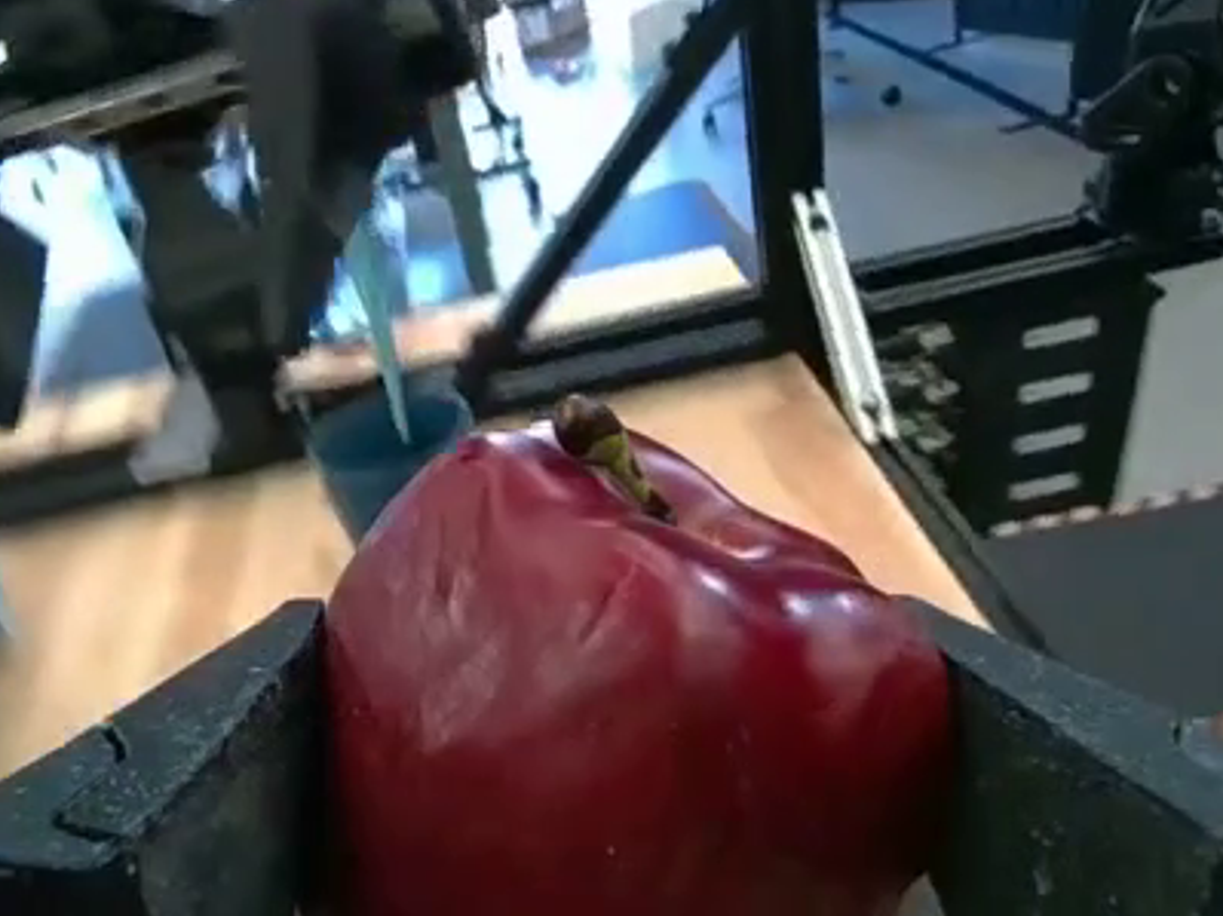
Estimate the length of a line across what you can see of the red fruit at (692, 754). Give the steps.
Actual span ≈ 5.5 cm
Edge pixels: (332, 710), (946, 786)
Apparent span = √((946 - 332)² + (786 - 710)²) = 619 px
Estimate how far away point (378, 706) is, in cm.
8.7
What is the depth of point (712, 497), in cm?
10.4
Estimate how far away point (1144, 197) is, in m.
0.628
